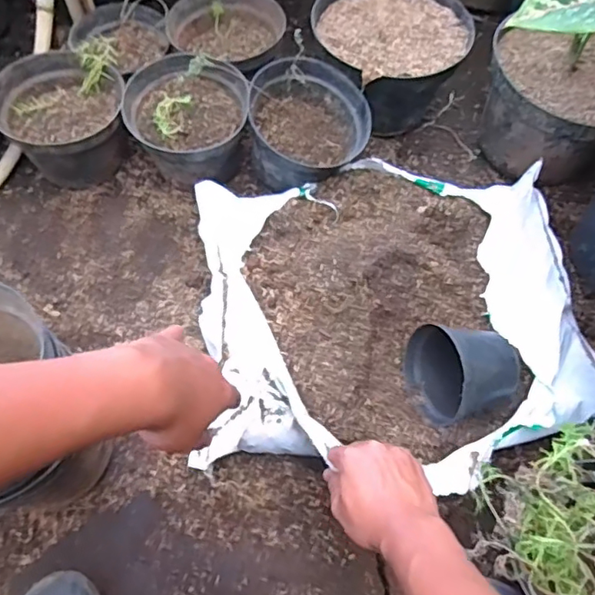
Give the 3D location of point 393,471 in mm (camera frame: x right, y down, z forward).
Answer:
(88, 159, 514)

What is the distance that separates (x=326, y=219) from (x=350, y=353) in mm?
215

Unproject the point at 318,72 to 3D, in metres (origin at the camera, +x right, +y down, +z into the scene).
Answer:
(0.031, -0.328, 0.843)

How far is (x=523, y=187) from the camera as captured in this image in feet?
2.614

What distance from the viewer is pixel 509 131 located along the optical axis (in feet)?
2.692

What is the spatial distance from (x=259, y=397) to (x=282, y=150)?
1.216ft

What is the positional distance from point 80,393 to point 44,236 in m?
0.560

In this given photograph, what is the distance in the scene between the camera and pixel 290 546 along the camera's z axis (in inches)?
24.64

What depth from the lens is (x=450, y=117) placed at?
952 millimetres

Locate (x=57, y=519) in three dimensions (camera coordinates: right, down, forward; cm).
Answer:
(-26.3, 24.3, 62.0)

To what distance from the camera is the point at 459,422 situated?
0.636 meters

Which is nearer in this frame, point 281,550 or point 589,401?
point 281,550

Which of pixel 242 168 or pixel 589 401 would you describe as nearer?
pixel 589 401

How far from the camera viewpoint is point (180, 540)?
2.027 ft

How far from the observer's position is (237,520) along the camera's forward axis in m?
0.640

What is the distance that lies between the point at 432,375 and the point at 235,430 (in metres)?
0.250

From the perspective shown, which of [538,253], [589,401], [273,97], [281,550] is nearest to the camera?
[281,550]

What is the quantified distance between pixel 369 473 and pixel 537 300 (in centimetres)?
36.9

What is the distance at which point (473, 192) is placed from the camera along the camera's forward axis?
2.615ft

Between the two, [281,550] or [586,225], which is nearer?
[281,550]

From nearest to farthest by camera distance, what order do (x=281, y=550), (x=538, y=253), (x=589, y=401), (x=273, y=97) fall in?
(x=281, y=550)
(x=589, y=401)
(x=538, y=253)
(x=273, y=97)

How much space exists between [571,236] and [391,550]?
0.579 m

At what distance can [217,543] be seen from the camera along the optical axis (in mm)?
622
